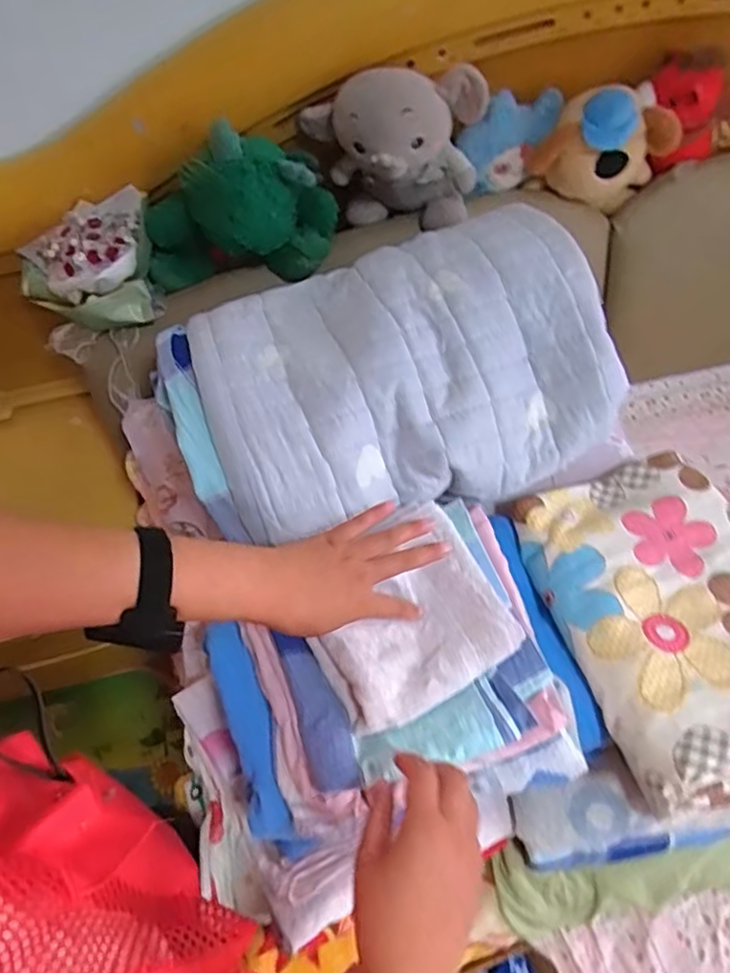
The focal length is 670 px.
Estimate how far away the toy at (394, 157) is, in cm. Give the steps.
Edges: (299, 112), (485, 112)
Physical size ~ 23.1 cm
Size in pixels = 485 - 299 = 186 px
Distance from the camera = focal length * physical size / size in pixels = 670 * 23.1 / 186 = 83.2 cm
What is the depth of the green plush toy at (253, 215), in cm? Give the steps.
Edges: (144, 211), (338, 209)
Physical size ~ 24.1 cm
Size in pixels = sqrt((338 - 144)**2 + (211 - 209)**2) = 194 px
Distance from the camera = focal length * physical size / size in pixels = 670 * 24.1 / 194 = 83.2 cm
